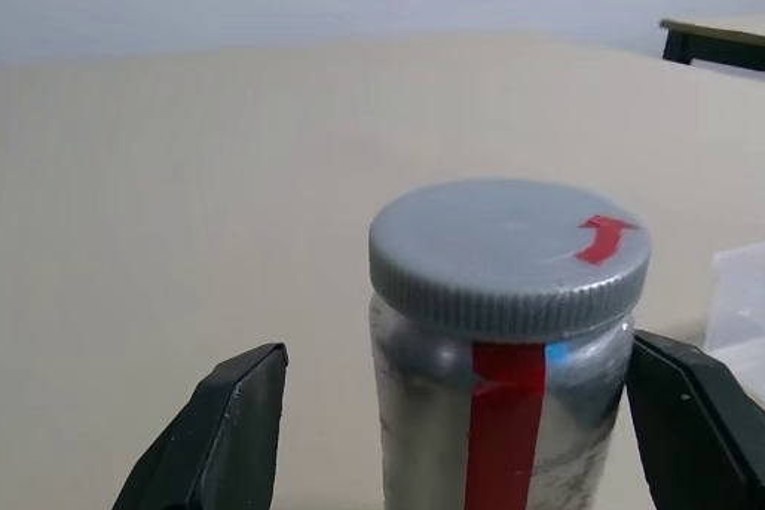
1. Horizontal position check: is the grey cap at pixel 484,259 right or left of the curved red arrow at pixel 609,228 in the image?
Left.
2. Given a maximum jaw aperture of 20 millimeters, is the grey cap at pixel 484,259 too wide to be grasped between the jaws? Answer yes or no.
Yes.
